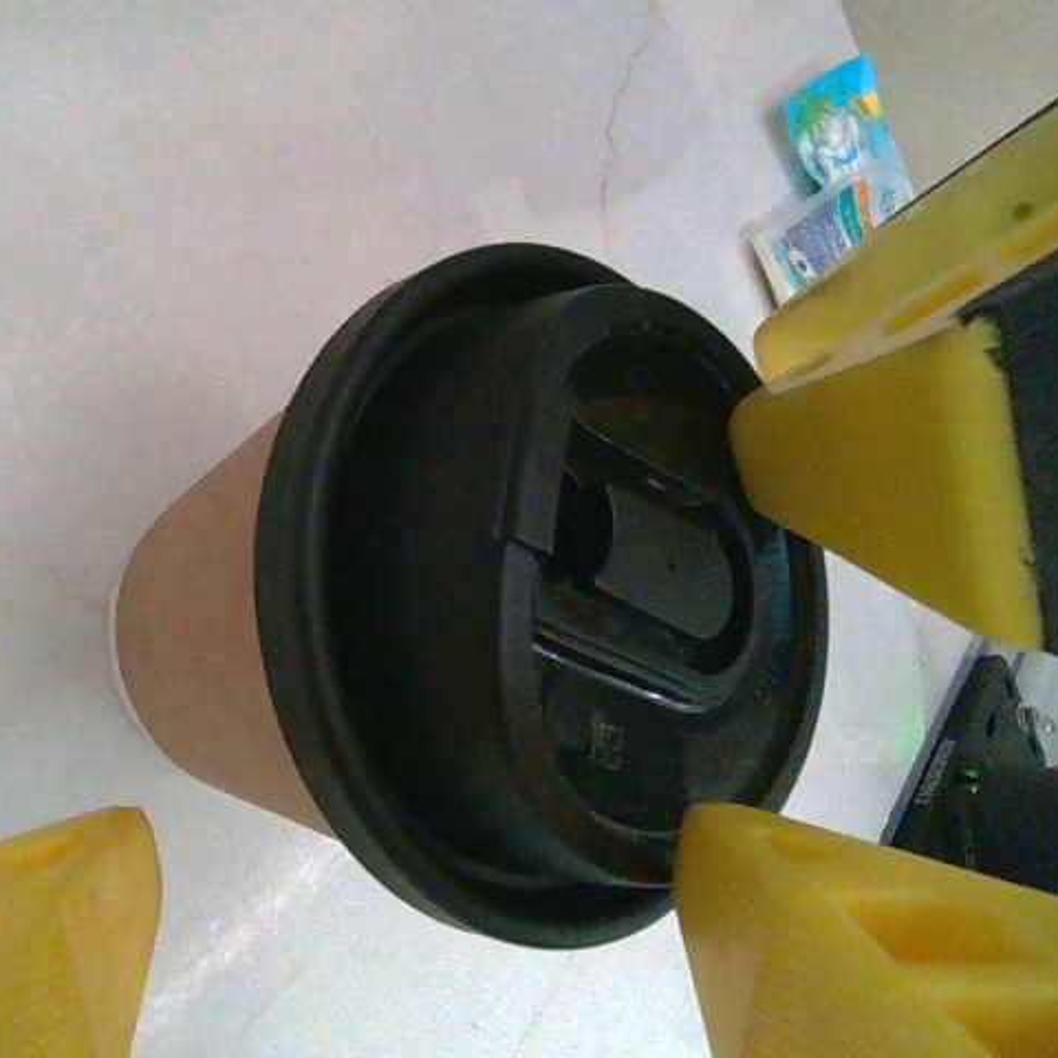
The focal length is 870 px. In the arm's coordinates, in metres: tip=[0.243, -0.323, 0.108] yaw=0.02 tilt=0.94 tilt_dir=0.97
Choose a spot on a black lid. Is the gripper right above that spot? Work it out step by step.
Black lid: at (618, 611)
Spot straight below the gripper: (416, 850)
Offset right in the image ≈ 0.014 m
Offset up in the image ≈ 0.025 m
Image right, in the arm's axes = (cos(yaw), sin(yaw)) = (cos(0.02), sin(0.02)) = (1.000, 0.020)
Image up, in the arm's axes = (-sin(yaw), cos(yaw)) = (-0.020, 1.000)
Move = offset right · image right + offset up · image up = 0.014 · (1.000, 0.020) + 0.025 · (-0.020, 1.000) = (0.013, 0.025) m
Target = tip + move = (0.243, -0.323) + (0.013, 0.025) = (0.256, -0.298) m
Length of the move = √(0.013² + 0.025²) = 0.028 m
Lined up (within 0.02 m)? 0.028 ≥ 0.02, so no
